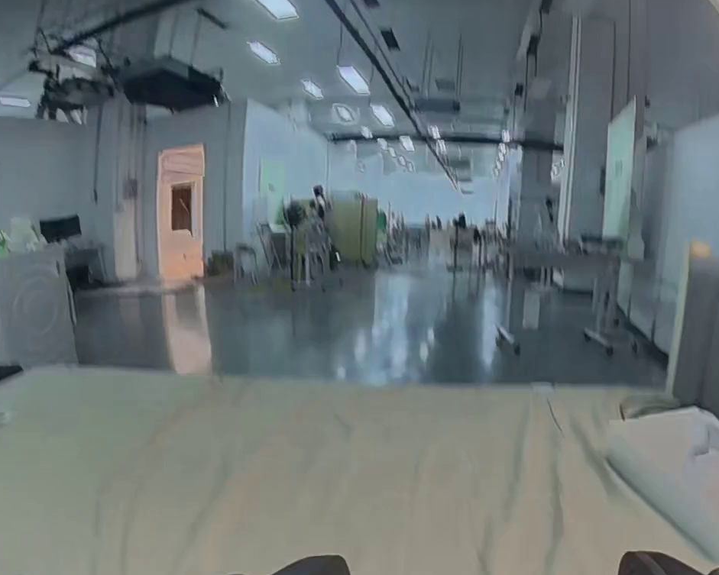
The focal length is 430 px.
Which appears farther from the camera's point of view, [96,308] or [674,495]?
[96,308]

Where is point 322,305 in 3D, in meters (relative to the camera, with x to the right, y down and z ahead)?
(-0.415, 0.197, 4.955)

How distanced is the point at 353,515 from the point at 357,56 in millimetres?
7992

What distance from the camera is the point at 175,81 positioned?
644.8 centimetres

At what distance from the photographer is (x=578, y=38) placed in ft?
16.925

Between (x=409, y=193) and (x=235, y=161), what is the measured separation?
119.30 inches

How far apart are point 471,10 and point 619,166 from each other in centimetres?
438.4

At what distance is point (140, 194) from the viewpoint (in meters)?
7.617

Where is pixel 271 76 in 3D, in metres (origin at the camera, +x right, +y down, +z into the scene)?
(-1.762, -3.839, 7.516)

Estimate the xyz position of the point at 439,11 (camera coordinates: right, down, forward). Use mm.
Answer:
(993, -4667, 6413)

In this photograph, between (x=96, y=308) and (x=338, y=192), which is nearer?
(x=96, y=308)

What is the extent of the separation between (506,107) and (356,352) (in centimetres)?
608.7

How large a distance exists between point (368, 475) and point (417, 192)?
707.9 cm

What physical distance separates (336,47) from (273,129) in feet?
5.943

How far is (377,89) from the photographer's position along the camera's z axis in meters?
7.611

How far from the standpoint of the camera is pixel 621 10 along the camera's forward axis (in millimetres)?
4869

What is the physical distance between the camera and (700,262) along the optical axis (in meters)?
0.775

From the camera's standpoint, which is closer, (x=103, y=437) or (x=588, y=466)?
(x=588, y=466)

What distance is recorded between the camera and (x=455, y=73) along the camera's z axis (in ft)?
24.144

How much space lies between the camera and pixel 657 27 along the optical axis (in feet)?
15.828

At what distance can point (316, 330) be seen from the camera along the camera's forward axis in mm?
3924

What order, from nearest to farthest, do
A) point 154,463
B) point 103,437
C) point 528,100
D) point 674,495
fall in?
point 674,495 → point 154,463 → point 103,437 → point 528,100

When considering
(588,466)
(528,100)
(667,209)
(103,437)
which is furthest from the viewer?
(528,100)
